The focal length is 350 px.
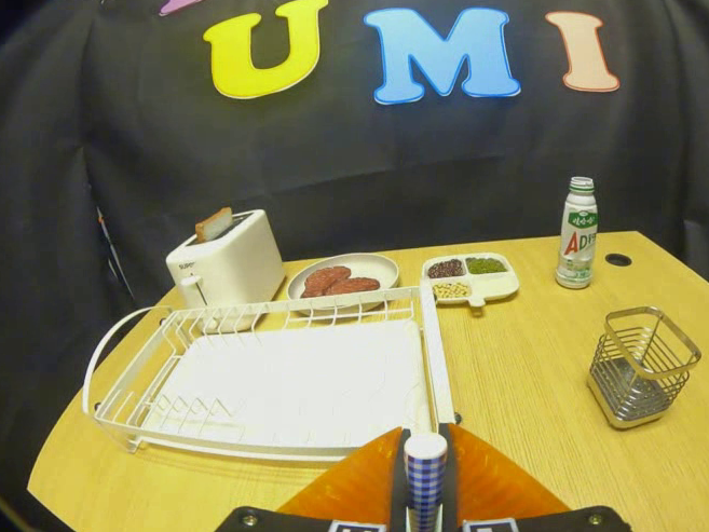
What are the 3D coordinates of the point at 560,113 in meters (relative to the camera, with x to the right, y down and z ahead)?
(0.483, -0.454, 0.696)

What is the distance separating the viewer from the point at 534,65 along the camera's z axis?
2.152 ft

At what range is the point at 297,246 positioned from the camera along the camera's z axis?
2.793 feet

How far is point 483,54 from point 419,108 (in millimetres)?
234

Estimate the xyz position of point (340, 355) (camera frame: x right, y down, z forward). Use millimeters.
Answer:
(-21, 131, 444)

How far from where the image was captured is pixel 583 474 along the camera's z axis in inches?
7.87

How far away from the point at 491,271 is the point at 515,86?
540 millimetres

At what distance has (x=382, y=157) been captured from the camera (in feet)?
2.518

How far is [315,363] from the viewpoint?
43.9 centimetres

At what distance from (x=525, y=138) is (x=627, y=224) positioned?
0.416 m

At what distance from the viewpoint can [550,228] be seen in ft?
2.637

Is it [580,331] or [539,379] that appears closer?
[539,379]

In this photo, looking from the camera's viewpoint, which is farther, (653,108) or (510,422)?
(653,108)

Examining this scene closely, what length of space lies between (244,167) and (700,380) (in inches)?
37.21

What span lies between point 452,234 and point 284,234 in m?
0.406

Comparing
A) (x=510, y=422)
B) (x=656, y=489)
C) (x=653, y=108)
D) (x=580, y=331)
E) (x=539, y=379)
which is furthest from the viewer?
(x=653, y=108)

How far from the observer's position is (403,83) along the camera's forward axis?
2.300 feet

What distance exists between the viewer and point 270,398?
0.391m

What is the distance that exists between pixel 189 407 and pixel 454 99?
0.843m

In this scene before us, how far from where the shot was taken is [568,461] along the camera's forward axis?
0.220 metres

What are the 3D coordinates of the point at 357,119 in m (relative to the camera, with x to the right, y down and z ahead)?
(-0.008, -0.378, 0.737)

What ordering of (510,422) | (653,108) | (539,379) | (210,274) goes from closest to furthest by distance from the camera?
(510,422)
(539,379)
(210,274)
(653,108)

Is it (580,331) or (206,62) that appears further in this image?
(206,62)
